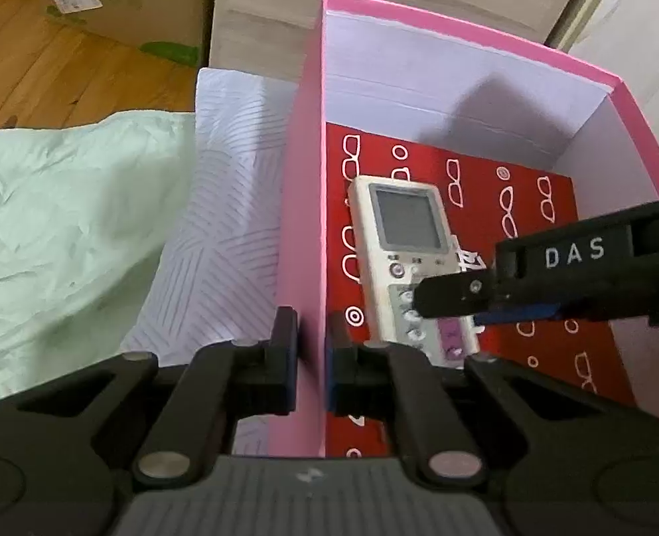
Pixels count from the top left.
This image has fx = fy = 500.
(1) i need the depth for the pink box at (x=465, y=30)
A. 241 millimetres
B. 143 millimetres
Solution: A. 241 millimetres
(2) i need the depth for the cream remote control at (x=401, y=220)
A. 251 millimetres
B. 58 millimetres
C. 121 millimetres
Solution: A. 251 millimetres
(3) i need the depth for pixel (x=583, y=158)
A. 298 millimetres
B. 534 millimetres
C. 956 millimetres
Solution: A. 298 millimetres
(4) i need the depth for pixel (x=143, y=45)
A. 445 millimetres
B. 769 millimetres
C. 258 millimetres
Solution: B. 769 millimetres
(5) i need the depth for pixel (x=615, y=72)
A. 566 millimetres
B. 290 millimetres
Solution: A. 566 millimetres
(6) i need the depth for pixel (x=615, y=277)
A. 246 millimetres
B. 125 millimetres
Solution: B. 125 millimetres
